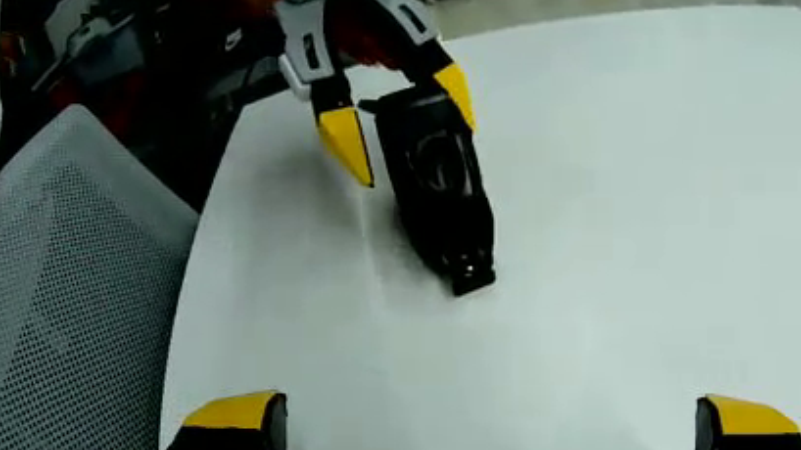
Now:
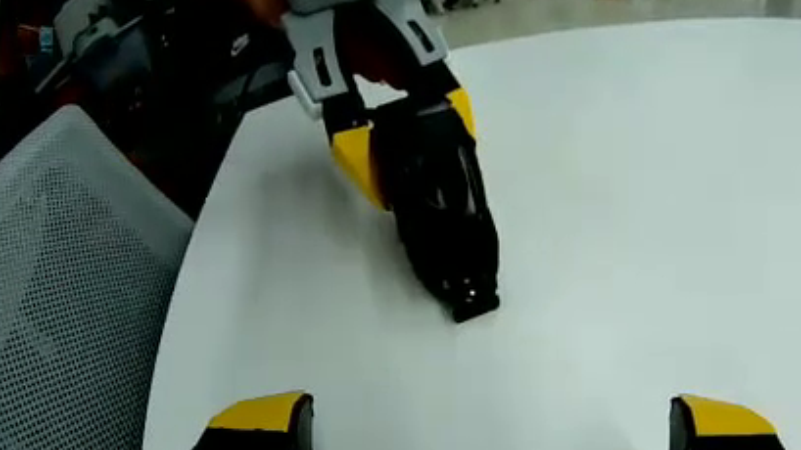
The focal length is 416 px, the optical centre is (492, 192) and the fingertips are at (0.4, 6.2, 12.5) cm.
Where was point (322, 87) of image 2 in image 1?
[310, 70]
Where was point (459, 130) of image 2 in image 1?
[456, 118]
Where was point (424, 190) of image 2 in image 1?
[424, 173]
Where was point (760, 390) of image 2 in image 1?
[760, 375]
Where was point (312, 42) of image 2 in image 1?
[302, 28]
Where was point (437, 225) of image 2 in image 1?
[436, 205]
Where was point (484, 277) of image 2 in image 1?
[481, 253]
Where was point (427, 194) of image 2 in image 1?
[429, 176]
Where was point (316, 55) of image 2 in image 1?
[306, 41]
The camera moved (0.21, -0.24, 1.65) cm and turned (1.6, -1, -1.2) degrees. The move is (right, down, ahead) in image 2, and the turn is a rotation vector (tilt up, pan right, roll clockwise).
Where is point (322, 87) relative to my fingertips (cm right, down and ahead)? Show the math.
Same point in image 1: (310, 70)
Lens distortion: too large to triangulate
Depth ~ 23.6 cm
Right of the camera ~ -10.6 cm
Down from the camera ~ -6.6 cm
From the fingertips = (right, down, depth) - fingertips = (-10.6, -6.6, 23.6) - (0.4, 6.2, 12.5) = (-11.0, -12.8, 11.1) cm
If I closed now, would that point be between the fingertips? no
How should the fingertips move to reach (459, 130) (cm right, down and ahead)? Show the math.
Same point in image 1: (456, 118)
Lens distortion: small
With the camera's turn undone = (456, 118) rotated by (-1.6, 1, 1.2) degrees = (465, 129)
Disparity in x = 465 - 459 = 6 px, too small to triangulate
Depth ~ 21.1 cm
Right of the camera = (x - centre x) * depth / focal length = (459 - 492) * 21.1 / 416 = -1.7 cm
Down from the camera = (y - centre y) * depth / focal length = (130 - 192) * 21.1 / 416 = -3.1 cm
From the fingertips = (right, down, depth) - fingertips = (-1.7, -3.1, 21.1) - (0.4, 6.2, 12.5) = (-2.1, -9.3, 8.6) cm
If I closed now, would that point be between the fingertips? no
